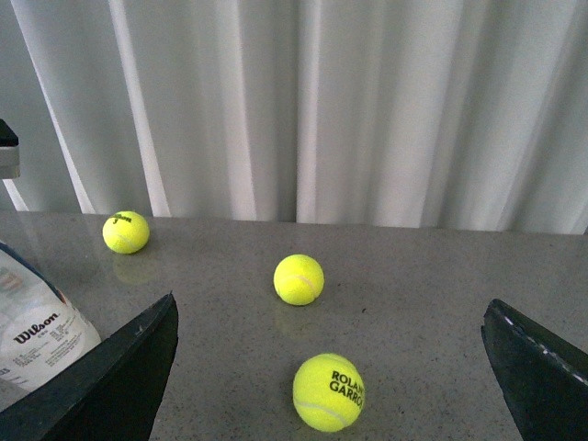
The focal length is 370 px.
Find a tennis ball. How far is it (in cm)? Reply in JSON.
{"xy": [327, 390], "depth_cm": 32.1}
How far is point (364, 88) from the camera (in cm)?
57.7
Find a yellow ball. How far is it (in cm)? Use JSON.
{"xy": [125, 230], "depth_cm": 56.2}
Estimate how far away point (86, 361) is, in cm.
7.2
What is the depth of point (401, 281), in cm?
54.5
